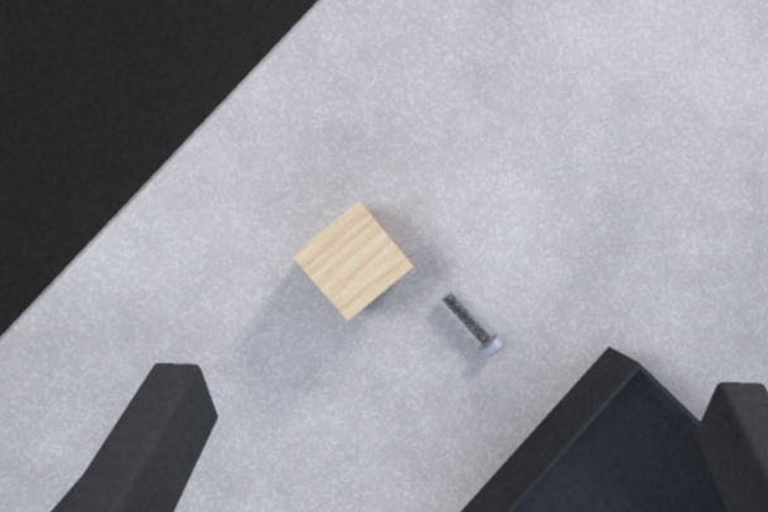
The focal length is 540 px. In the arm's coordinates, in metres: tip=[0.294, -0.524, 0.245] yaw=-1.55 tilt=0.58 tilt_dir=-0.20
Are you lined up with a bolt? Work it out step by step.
Bolt: at (474, 326)
Going straight down, the gripper lands at: (415, 300)
Error right in the picture ≈ 0.027 m
Error up in the picture ≈ -0.011 m
Picture right, in the arm's axes = (cos(yaw), sin(yaw)) = (cos(-1.55), sin(-1.55)) = (0.021, -1.000)
Picture up, in the arm's axes = (-sin(yaw), cos(yaw)) = (1.000, 0.021)
Move = error right × picture right + error up × picture up = 0.027 × (0.021, -1.000) + (-0.011) × (1.000, 0.021) = (-0.010, -0.027) m
Goal = tip + move = (0.294, -0.524) + (-0.010, -0.027) = (0.284, -0.551) m
Length of the move = √((-0.010)² + (-0.027)²) = 0.029 m
Lined up (within 0.02 m)? 0.029 ≥ 0.02, so no
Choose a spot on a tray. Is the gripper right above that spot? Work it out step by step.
Tray: at (600, 483)
Going straight down, the gripper lands at: (415, 300)
Error right in the picture ≈ 0.093 m
Error up in the picture ≈ -0.090 m
Picture right, in the arm's axes = (cos(yaw), sin(yaw)) = (cos(-1.55), sin(-1.55)) = (0.021, -1.000)
Picture up, in the arm's axes = (-sin(yaw), cos(yaw)) = (1.000, 0.021)
Move = error right × picture right + error up × picture up = 0.093 × (0.021, -1.000) + (-0.090) × (1.000, 0.021) = (-0.088, -0.095) m
Goal = tip + move = (0.294, -0.524) + (-0.088, -0.095) = (0.206, -0.619) m
Length of the move = √((-0.088)² + (-0.095)²) = 0.129 m
Lined up (within 0.02 m)? 0.129 ≥ 0.02, so no
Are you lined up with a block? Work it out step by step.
Block: at (353, 260)
Going straight down, the gripper lands at: (415, 300)
Error right in the picture ≈ -0.028 m
Error up in the picture ≈ 0.021 m
Picture right, in the arm's axes = (cos(yaw), sin(yaw)) = (cos(-1.55), sin(-1.55)) = (0.021, -1.000)
Picture up, in the arm's axes = (-sin(yaw), cos(yaw)) = (1.000, 0.021)
Move = error right × picture right + error up × picture up = -0.028 × (0.021, -1.000) + 0.021 × (1.000, 0.021) = (0.020, 0.028) m
Goal = tip + move = (0.294, -0.524) + (0.020, 0.028) = (0.314, -0.496) m
Length of the move = √(0.020² + 0.028²) = 0.034 m
Lined up (within 0.02 m)? 0.034 ≥ 0.02, so no
